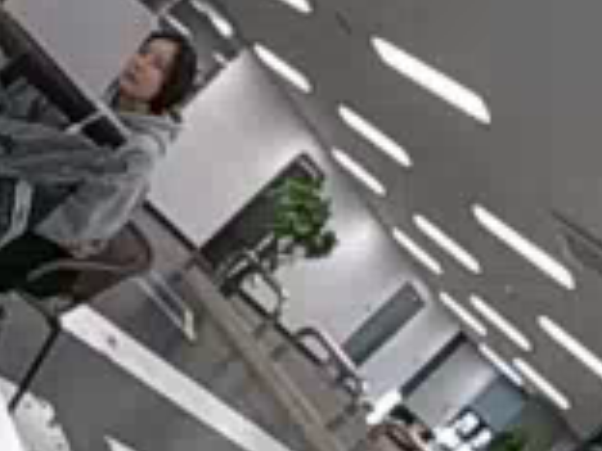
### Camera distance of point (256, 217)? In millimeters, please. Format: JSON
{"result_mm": 7411}

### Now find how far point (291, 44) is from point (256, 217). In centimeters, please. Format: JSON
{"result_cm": 161.1}

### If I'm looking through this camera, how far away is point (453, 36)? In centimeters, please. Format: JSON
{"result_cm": 496.4}

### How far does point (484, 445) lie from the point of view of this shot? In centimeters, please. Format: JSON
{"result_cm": 778.4}

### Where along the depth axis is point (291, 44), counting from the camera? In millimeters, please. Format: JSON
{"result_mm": 7562}

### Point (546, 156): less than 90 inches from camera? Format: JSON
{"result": false}

